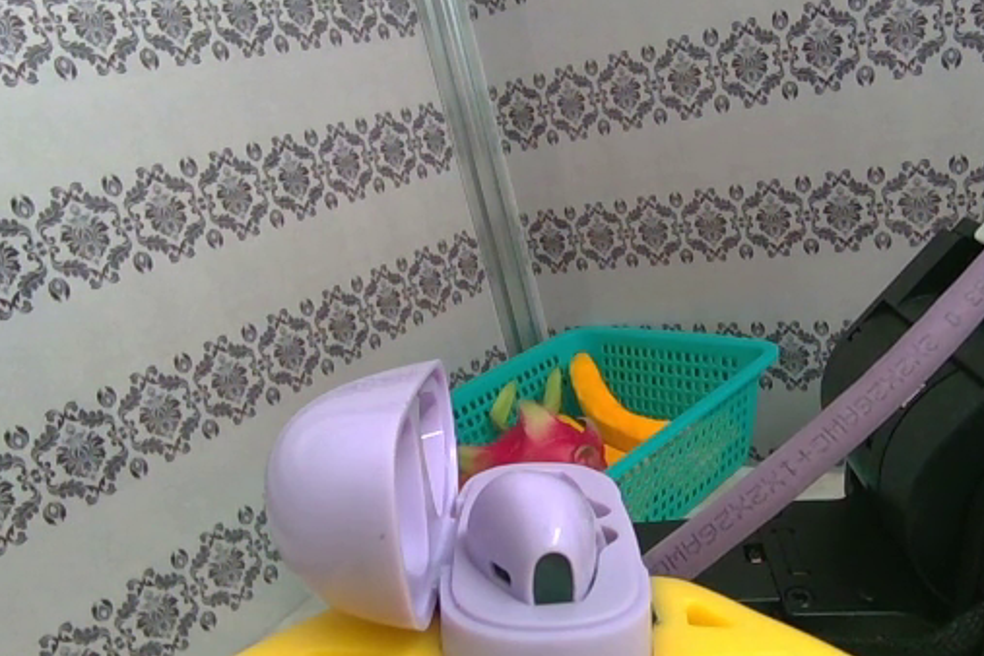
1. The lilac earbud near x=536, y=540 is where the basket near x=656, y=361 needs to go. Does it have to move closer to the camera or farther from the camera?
closer
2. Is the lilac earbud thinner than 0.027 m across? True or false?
true
